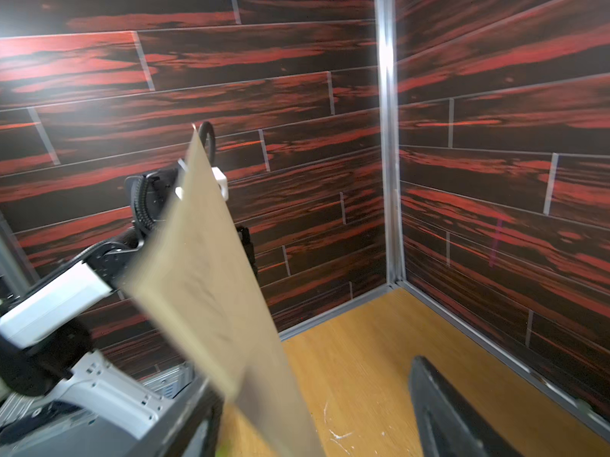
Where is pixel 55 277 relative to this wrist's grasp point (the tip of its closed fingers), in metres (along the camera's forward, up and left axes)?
(0.261, -0.011, 0.342)

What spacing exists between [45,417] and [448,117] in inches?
51.33

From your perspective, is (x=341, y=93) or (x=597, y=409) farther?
(x=341, y=93)

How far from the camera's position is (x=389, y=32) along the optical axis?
0.72 metres

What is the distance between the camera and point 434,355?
2.253 ft

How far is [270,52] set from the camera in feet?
2.13

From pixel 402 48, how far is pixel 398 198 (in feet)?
1.38

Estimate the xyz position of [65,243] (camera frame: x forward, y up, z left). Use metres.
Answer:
(0.614, -0.032, 0.562)

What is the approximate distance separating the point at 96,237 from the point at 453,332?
98.3 cm

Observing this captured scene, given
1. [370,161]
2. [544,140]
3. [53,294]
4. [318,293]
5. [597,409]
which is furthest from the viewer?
[318,293]

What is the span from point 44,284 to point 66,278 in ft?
0.12

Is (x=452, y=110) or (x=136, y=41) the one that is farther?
(x=452, y=110)

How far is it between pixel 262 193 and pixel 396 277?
2.010 ft

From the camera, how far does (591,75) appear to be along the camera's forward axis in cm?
38.0

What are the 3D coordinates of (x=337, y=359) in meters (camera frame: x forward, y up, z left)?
(0.734, -0.349, -0.095)

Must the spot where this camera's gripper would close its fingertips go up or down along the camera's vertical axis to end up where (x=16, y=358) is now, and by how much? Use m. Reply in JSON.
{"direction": "down", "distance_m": 0.115}

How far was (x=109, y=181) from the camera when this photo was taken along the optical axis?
0.61 m

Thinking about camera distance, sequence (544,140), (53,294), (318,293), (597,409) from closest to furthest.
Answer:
(53,294) → (544,140) → (597,409) → (318,293)

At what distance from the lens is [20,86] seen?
1.685 ft

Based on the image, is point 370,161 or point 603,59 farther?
point 370,161

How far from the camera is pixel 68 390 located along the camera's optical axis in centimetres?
40.4

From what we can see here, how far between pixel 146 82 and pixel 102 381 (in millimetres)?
559

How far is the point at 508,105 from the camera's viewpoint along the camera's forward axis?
497 millimetres

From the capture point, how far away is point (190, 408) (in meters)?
0.07

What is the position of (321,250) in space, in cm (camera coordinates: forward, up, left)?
(88.3, -7.1, -6.0)

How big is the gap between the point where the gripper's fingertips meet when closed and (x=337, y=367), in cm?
69.4

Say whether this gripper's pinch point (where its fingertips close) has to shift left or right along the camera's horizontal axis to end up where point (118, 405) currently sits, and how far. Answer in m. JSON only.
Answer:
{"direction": "left", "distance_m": 0.312}
